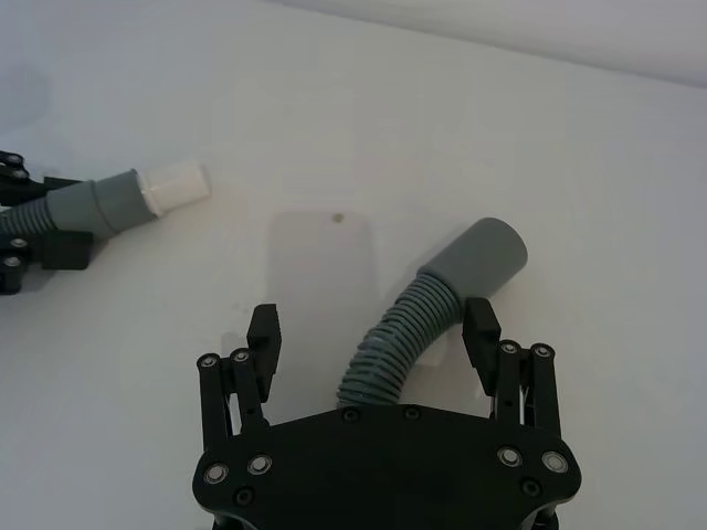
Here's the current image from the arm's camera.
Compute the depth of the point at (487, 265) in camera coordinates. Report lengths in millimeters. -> The camera is 165 millimeters from the point at (487, 265).
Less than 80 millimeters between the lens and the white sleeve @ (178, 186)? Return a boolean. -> False
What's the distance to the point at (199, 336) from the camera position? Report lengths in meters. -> Depth: 0.180 meters.
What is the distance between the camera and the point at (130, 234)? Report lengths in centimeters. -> The camera is 20.0 centimeters from the point at (130, 234).
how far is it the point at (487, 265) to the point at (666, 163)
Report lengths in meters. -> Roughly 0.130 meters.
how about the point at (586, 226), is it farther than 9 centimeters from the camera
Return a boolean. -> True
